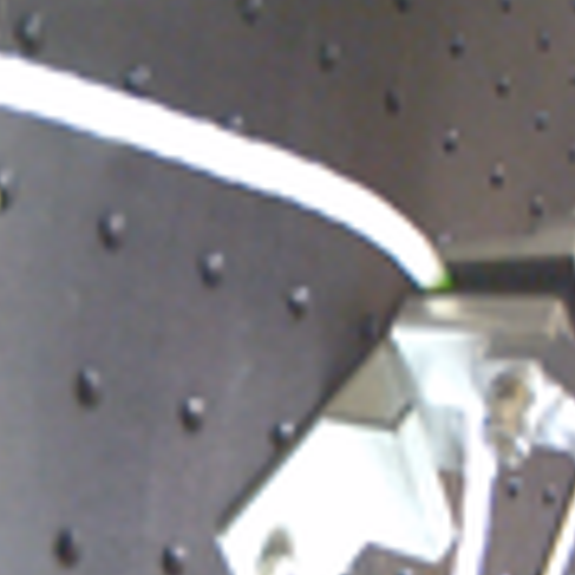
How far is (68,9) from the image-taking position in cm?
13.2

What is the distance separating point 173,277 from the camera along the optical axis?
0.145 metres

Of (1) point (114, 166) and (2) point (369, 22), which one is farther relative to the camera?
(2) point (369, 22)

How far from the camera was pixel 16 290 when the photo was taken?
124mm

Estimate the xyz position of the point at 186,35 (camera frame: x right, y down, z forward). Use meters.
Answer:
(-0.023, -0.042, 0.148)

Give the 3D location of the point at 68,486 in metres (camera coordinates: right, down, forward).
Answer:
(-0.043, 0.029, 0.129)

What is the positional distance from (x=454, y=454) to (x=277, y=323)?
0.174 feet

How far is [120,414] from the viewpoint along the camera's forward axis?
0.136 m

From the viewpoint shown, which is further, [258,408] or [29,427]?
[258,408]

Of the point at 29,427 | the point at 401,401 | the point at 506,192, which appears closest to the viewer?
the point at 29,427

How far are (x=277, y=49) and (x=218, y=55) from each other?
1.7cm

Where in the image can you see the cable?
(166, 133)

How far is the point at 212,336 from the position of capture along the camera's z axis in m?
0.150

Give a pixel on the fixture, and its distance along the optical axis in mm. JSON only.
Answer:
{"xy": [375, 473], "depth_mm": 158}

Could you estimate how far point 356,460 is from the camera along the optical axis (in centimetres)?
16.1

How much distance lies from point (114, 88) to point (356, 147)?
6.8 cm

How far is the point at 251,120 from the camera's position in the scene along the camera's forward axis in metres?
0.159

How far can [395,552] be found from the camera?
0.598 feet
